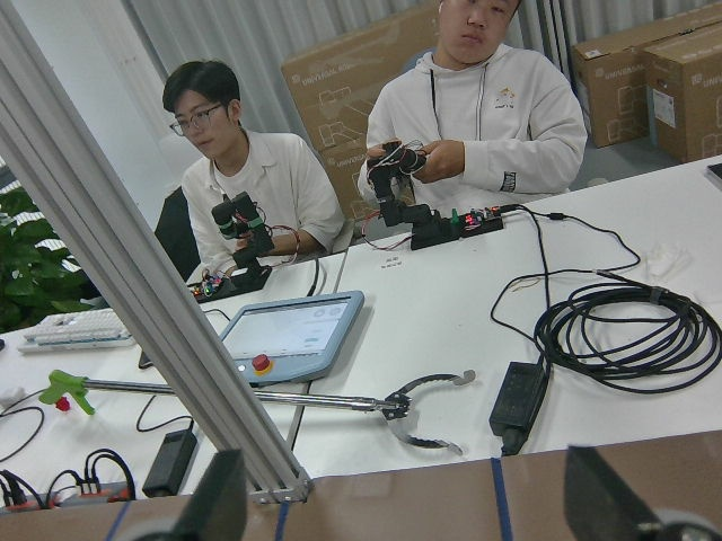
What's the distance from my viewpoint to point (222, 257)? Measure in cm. 154.4 cm
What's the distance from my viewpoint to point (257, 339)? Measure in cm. 98.1 cm
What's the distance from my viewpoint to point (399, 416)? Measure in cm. 72.8 cm
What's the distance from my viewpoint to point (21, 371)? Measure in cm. 128.8 cm
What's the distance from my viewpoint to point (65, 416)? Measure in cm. 105.1 cm
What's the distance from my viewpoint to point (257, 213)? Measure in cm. 118.9 cm
